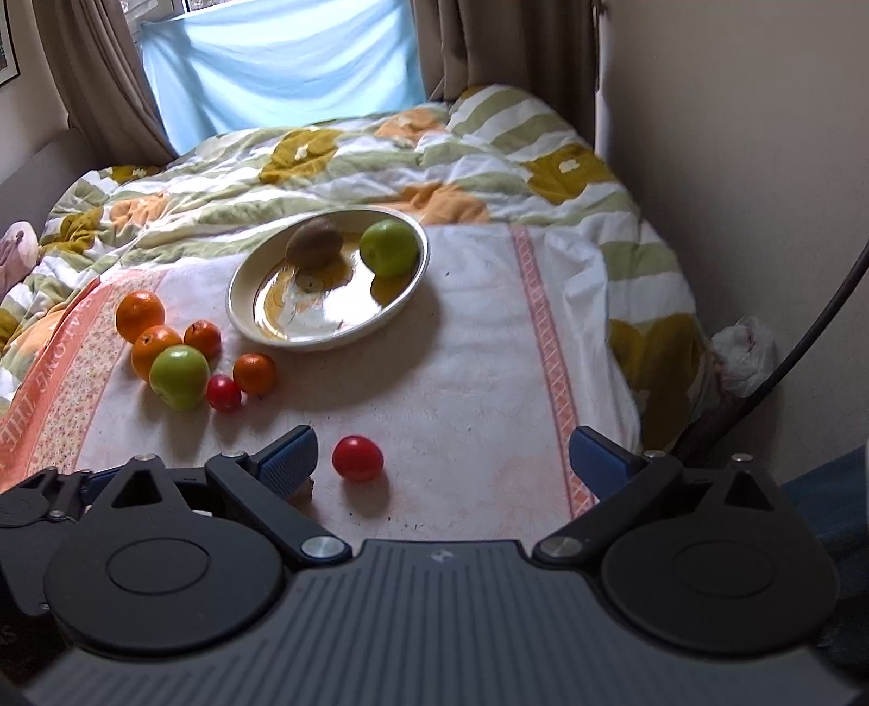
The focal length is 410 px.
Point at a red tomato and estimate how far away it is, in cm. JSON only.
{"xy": [357, 459], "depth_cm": 24.6}
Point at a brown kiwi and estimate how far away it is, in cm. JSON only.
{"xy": [318, 241], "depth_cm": 38.5}
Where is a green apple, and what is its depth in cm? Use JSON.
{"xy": [179, 371], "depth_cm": 28.4}
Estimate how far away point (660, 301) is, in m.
0.546
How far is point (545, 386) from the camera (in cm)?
29.6
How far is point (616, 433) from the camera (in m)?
0.224
